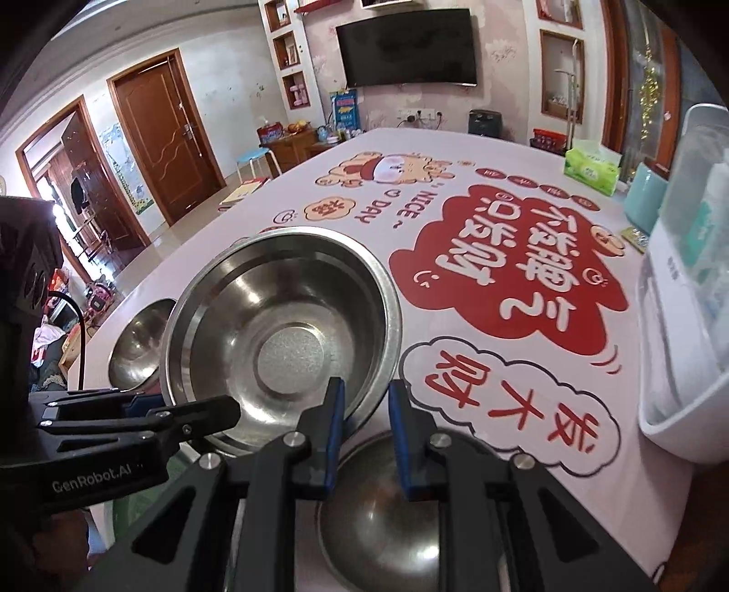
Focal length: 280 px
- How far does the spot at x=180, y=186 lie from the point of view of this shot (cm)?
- The camera is 256.0 cm from the spot at x=180, y=186.
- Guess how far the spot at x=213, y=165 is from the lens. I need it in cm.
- Looks like 271.0 cm.
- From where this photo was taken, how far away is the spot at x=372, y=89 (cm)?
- About 175.3 cm from the camera.
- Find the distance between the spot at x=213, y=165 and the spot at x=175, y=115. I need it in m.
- They're about 0.891 m apart.
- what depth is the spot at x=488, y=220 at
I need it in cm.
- 36.1 cm from the camera.
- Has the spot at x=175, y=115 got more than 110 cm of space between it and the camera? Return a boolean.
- True
